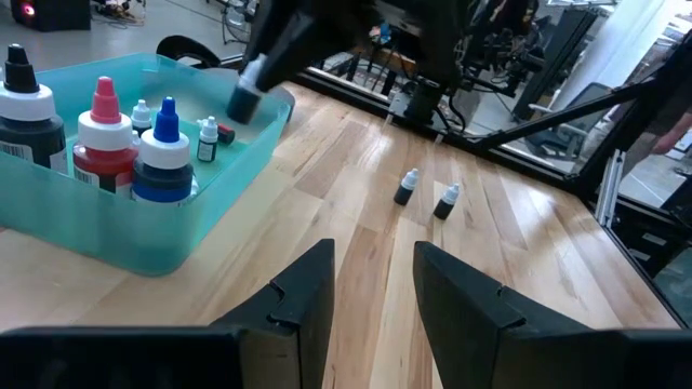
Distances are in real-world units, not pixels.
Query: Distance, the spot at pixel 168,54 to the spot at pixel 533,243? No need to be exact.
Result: 66 centimetres
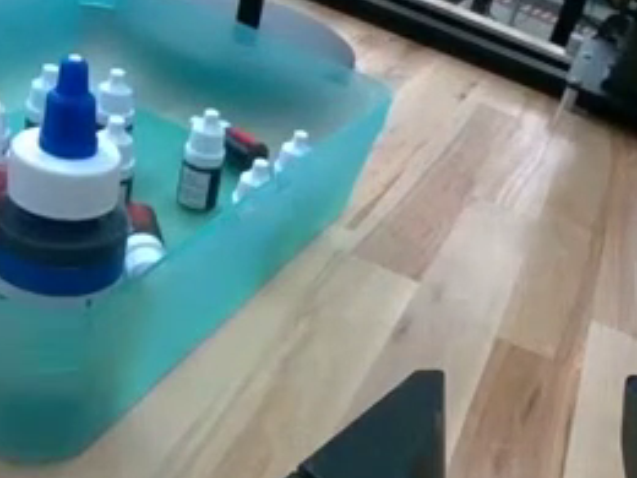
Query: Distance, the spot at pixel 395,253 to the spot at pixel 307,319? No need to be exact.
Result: 8 centimetres
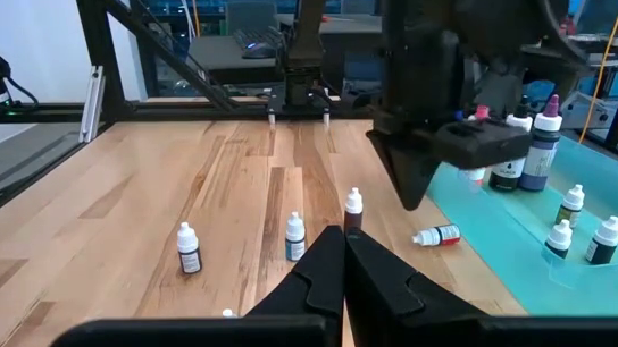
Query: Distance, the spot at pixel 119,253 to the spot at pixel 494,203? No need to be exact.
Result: 35 centimetres
